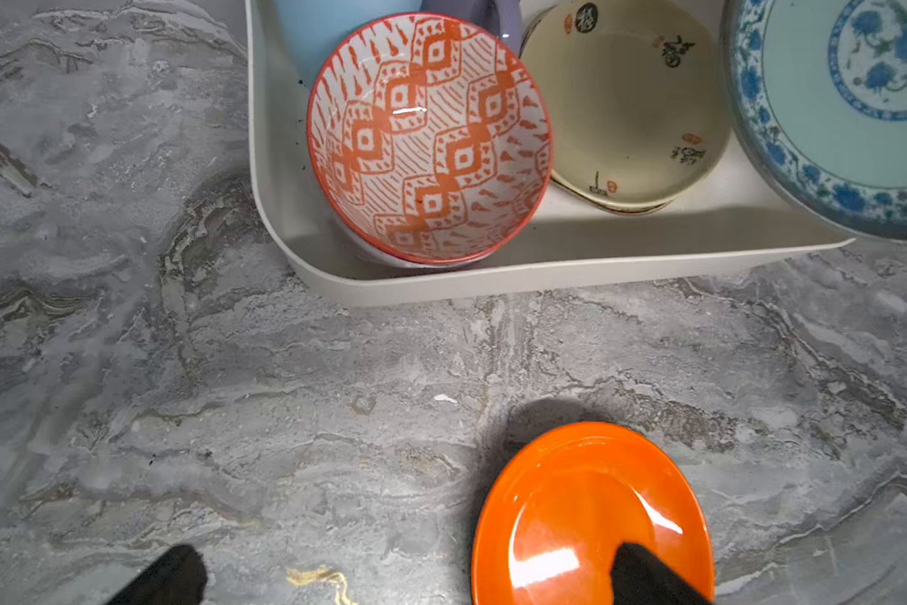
Panning which way, right or left, would bring the teal-patterned plate at (x=880, y=63) through the centre of the view before it exits? right
To drag the teal-patterned plate at (x=880, y=63) toward the centre of the photo, which way should it be pulled, right or left? left
